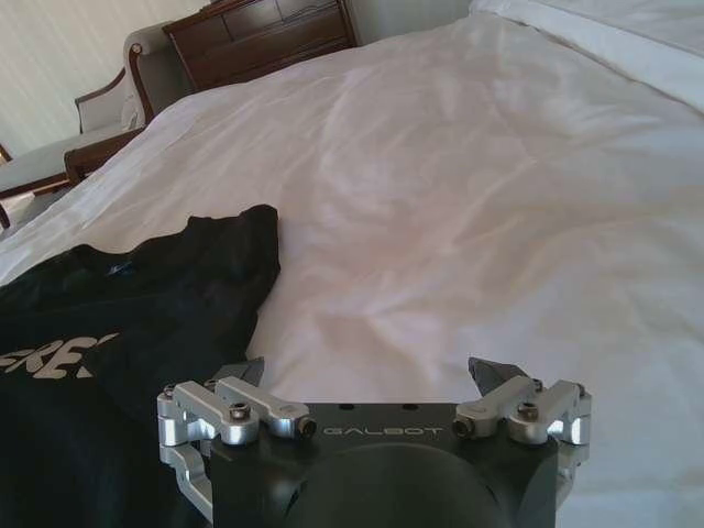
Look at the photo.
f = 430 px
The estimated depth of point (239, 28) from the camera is 267.5 cm.
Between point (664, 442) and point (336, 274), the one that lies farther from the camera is point (336, 274).
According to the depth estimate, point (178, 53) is 278.3 cm from the camera.
